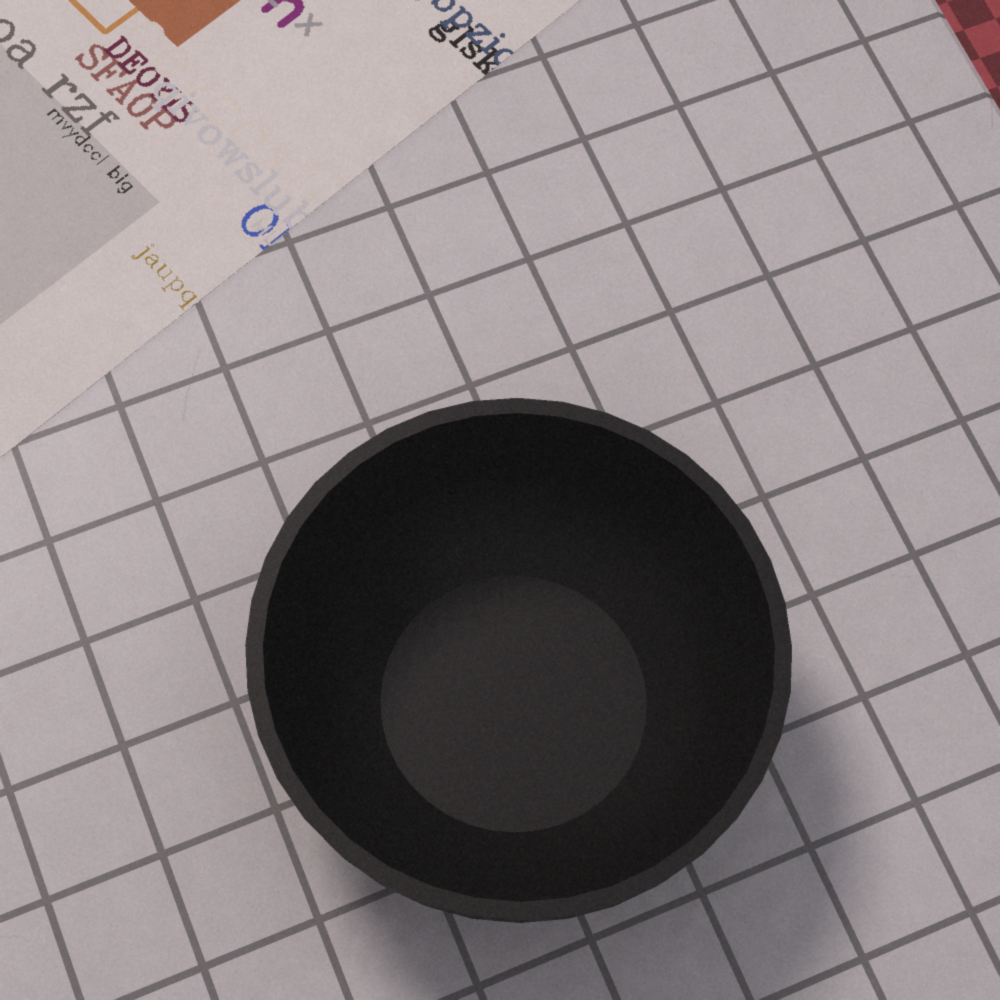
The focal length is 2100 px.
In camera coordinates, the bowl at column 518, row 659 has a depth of 0.39 m.
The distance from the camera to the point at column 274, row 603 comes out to 0.36 m.
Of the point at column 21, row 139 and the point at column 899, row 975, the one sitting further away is the point at column 21, row 139.
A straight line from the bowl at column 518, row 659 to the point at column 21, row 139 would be 0.15 m long.
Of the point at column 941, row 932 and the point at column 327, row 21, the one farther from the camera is the point at column 327, row 21.
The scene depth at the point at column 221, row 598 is 0.40 m.
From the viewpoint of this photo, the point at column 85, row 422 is 0.41 m away.
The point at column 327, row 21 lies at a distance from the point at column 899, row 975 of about 0.23 m.
